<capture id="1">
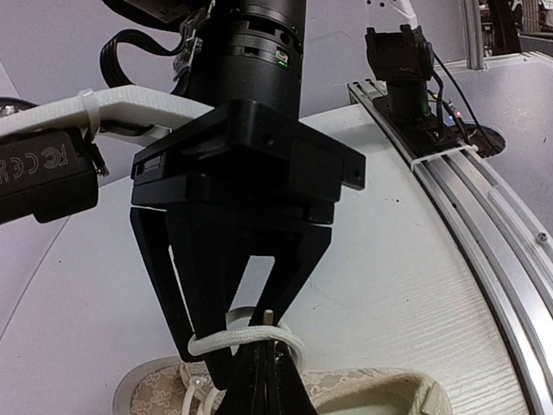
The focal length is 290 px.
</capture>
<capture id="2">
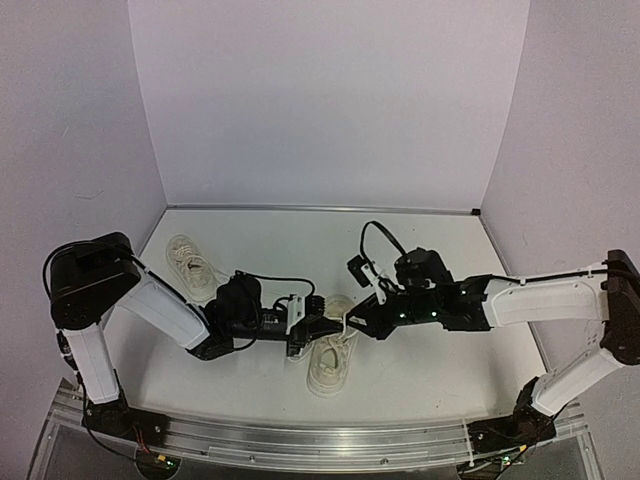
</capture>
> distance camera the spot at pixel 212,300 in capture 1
9.8 centimetres
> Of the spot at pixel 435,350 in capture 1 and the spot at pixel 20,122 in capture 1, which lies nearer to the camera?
the spot at pixel 20,122 in capture 1
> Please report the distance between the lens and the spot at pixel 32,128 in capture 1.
6.5 centimetres
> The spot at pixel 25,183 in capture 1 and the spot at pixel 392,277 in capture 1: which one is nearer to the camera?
the spot at pixel 25,183 in capture 1
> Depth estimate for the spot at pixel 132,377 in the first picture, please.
19.0 centimetres
